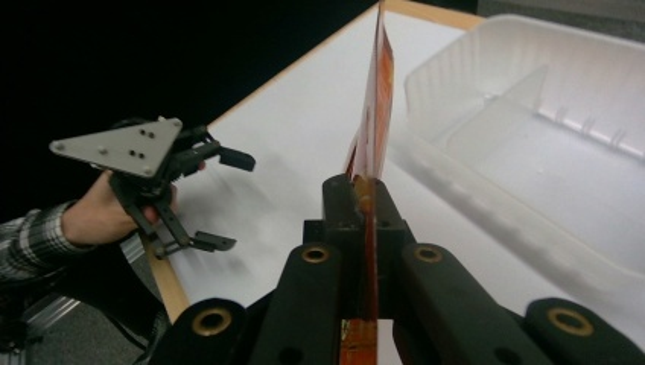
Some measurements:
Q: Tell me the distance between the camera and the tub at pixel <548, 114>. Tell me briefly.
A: Somewhere near 339 mm.
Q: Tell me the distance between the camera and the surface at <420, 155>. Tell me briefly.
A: Somewhere near 358 mm.
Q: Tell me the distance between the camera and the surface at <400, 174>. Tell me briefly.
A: Somewhere near 357 mm.
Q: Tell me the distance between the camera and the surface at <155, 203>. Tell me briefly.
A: Somewhere near 313 mm.
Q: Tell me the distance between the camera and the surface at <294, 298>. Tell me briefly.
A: Somewhere near 58 mm.
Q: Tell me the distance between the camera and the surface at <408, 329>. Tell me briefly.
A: Somewhere near 69 mm.
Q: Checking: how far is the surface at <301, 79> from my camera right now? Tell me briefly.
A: About 520 mm from the camera.
